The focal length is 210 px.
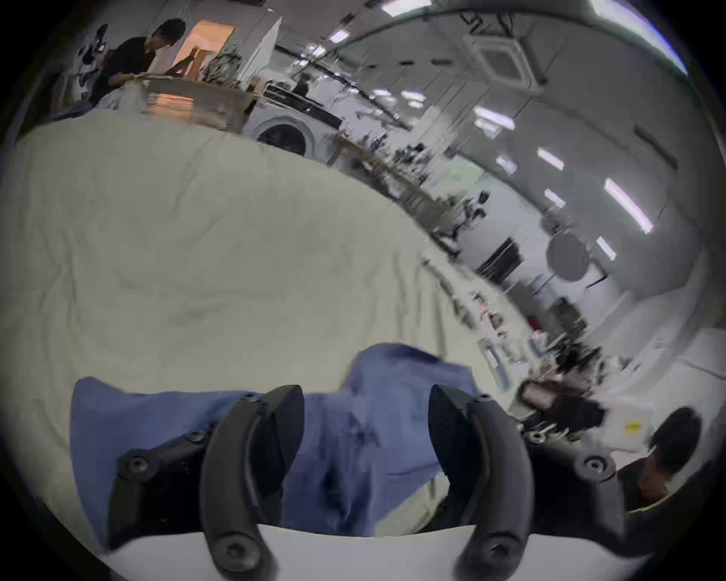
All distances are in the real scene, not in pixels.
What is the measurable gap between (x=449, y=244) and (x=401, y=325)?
397.8cm

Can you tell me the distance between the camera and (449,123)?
16.719 feet

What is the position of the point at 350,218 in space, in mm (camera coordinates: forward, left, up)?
(549, 34, 191)

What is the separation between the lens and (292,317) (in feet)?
0.76

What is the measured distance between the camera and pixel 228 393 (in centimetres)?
13.0

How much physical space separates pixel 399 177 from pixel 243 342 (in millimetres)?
1883

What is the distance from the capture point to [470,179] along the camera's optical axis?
424.9cm

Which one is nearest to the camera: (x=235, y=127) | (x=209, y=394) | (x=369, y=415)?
(x=209, y=394)

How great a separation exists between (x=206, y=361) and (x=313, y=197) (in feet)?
1.57

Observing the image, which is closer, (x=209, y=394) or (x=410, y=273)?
(x=209, y=394)

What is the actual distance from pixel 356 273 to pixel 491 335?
458mm

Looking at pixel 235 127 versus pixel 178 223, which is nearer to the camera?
pixel 178 223

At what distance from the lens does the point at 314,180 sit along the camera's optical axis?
0.63 meters

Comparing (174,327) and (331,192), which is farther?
(331,192)

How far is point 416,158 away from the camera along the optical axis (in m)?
3.80

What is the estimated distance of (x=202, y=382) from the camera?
0.13 metres

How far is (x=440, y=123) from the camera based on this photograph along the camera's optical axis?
508.4 cm

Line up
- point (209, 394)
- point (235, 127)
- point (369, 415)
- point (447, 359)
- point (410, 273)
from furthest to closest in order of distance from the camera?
1. point (235, 127)
2. point (410, 273)
3. point (447, 359)
4. point (369, 415)
5. point (209, 394)

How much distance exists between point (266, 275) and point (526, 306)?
3.59m

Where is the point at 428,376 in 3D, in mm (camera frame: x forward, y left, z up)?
(295, -98, -127)

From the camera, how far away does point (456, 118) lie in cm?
500.0

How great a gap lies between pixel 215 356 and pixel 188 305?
5.8 cm

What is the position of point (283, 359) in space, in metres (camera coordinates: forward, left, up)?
(0.192, 0.077, -0.065)
